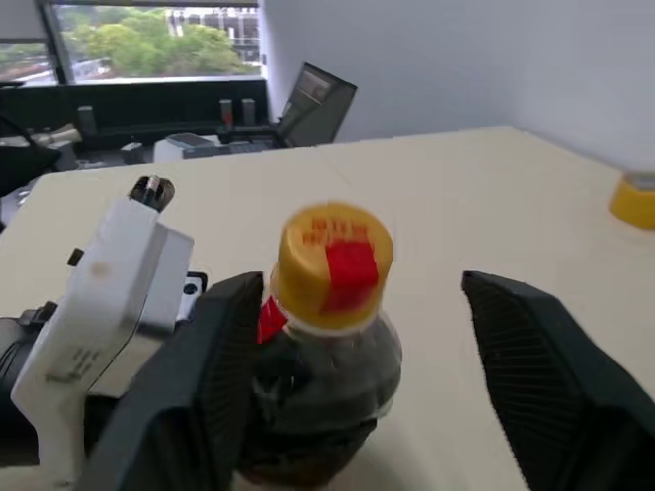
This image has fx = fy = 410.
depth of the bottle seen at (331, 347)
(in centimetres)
11.4 cm
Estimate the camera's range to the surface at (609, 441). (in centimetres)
6.1 cm
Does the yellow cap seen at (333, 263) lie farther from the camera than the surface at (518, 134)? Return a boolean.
False
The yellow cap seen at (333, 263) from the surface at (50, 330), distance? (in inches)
2.8 in
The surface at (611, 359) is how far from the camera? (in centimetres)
6.6 cm
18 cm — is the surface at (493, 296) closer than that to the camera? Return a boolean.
True
